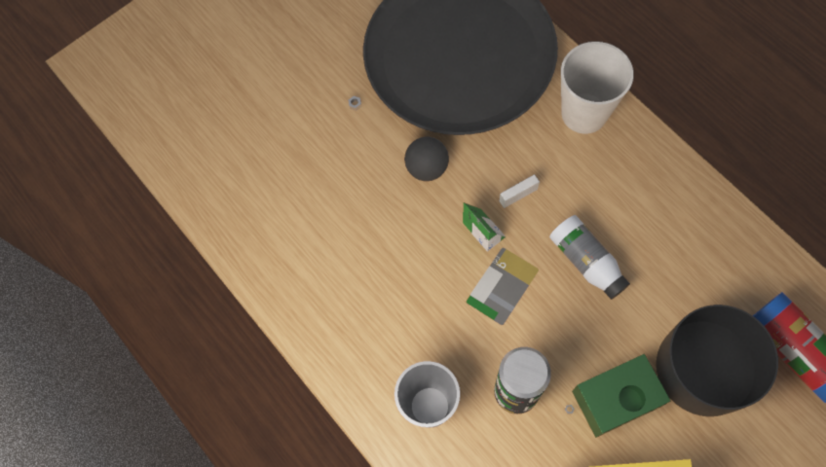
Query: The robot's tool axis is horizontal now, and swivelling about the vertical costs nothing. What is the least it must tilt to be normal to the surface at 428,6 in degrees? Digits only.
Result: 90
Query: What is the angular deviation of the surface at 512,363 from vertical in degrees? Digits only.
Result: 90
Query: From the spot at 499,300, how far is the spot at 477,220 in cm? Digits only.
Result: 11
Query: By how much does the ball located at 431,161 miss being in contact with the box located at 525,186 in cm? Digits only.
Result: 8
